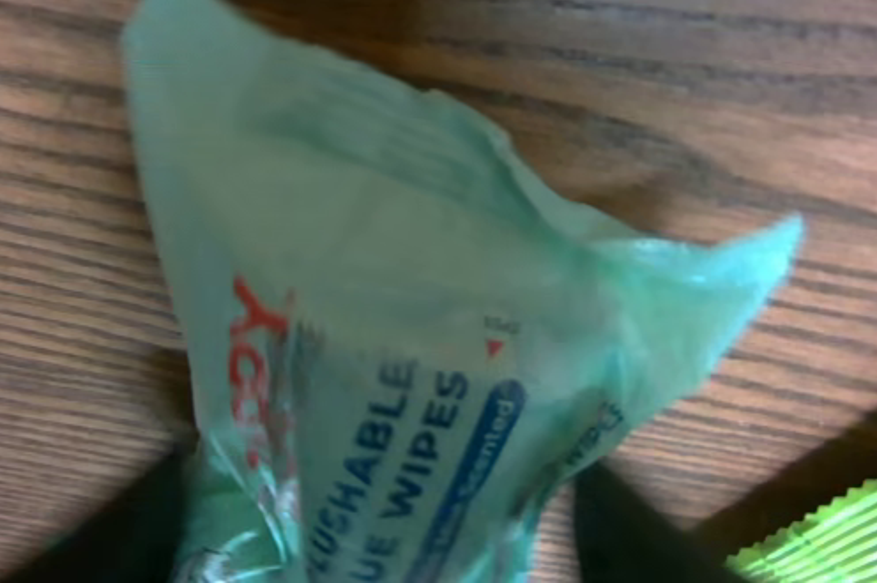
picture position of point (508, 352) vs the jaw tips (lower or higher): higher
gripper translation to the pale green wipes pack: right: 0.9 cm / up: 3.6 cm / back: 1.4 cm
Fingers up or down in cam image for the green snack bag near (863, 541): down
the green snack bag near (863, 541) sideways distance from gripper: right: 9.1 cm
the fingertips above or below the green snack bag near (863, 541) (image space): above
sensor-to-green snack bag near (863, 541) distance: 10.4 cm
